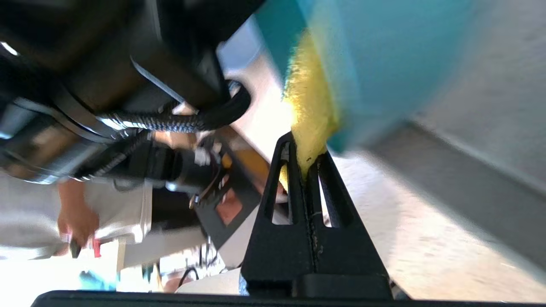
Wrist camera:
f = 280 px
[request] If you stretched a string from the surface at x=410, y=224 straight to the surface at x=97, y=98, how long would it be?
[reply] roughly 28.9 centimeters
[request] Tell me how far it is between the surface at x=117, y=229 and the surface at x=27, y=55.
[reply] Approximately 104.5 centimeters.
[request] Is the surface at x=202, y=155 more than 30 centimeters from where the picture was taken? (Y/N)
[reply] Y
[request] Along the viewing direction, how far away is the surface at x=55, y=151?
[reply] Roughly 16.3 centimeters from the viewpoint.
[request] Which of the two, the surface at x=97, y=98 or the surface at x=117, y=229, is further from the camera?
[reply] The surface at x=117, y=229, it's more distant.
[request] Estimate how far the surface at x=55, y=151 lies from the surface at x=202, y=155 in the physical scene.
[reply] It's about 37.1 centimeters.
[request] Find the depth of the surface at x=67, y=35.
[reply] Somewhere near 13.0 centimeters.
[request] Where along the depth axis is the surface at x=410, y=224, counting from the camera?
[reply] 28.0 centimeters or so.
